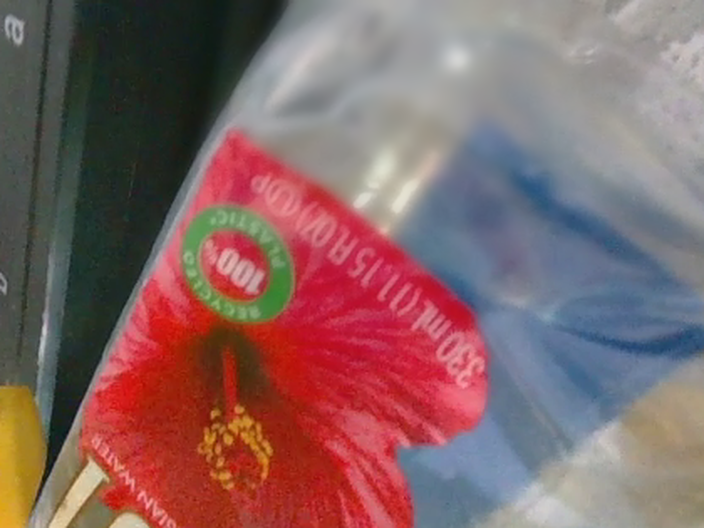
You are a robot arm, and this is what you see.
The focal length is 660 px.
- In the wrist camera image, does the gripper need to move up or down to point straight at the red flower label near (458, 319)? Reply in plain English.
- To face the red flower label near (458, 319) head-on, the arm should shift in its camera frame up.
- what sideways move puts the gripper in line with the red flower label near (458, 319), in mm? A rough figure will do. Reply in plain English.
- Relative to the jaws, the side-to-side position of the red flower label near (458, 319) is 13 mm right.
